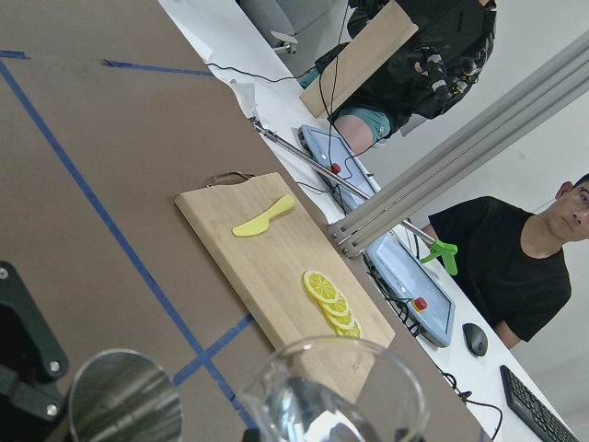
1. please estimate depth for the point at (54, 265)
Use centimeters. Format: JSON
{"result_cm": 37.2}
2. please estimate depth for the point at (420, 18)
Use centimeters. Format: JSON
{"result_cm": 118.3}
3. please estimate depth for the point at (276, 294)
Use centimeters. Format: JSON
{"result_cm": 53.3}
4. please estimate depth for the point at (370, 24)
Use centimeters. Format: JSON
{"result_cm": 124.3}
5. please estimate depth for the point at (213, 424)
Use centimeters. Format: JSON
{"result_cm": 38.9}
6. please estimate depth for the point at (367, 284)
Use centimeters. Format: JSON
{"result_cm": 73.6}
